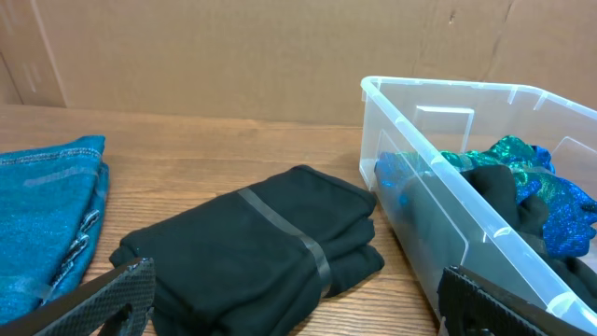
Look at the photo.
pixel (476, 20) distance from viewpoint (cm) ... 53
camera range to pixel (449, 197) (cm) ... 23
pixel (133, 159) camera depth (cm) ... 46
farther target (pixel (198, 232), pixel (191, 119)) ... pixel (191, 119)
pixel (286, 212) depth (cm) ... 32
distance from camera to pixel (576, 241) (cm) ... 31
